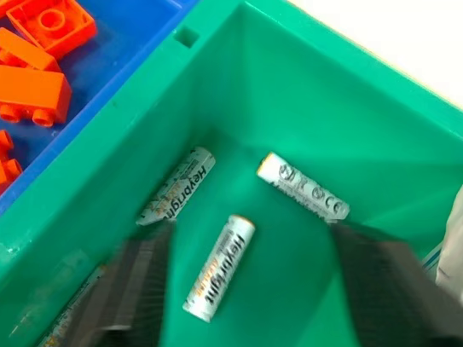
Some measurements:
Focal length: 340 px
Estimate depth: the green plastic bin at pixel (251, 80). Answer in m. No need to be exact.
Its depth is about 0.14 m.
Could you estimate how far the battery at pixel (208, 290) is from the camera in m? No need to be exact.
It's about 0.16 m away.
In the real world, how long is the battery at pixel (208, 290) in m? No need to be exact.
About 0.05 m.
